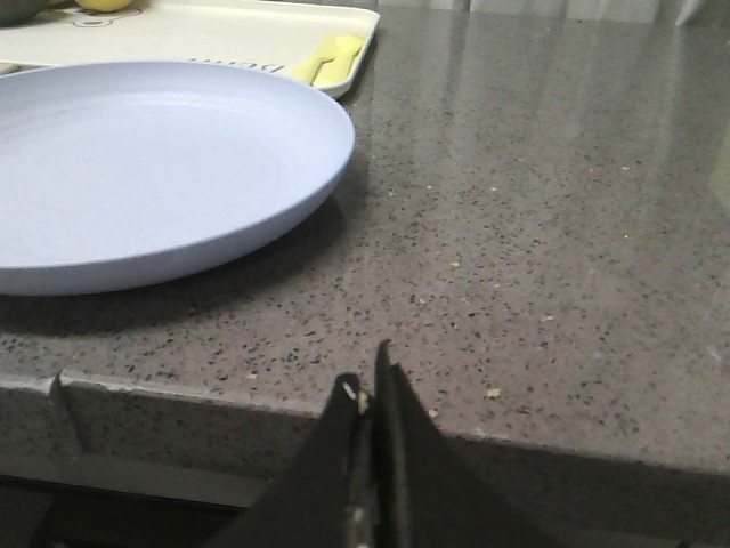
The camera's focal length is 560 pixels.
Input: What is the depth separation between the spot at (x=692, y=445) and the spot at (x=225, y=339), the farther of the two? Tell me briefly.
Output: Close to 28 mm.
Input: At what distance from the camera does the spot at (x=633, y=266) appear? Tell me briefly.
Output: Maybe 245 mm.
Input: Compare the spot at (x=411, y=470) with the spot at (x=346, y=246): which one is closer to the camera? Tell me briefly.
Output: The spot at (x=411, y=470), it seems.
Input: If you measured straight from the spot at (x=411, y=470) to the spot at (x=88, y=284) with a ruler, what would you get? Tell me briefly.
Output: My estimate is 155 mm.
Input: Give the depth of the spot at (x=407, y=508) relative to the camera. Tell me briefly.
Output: 69 mm or so.
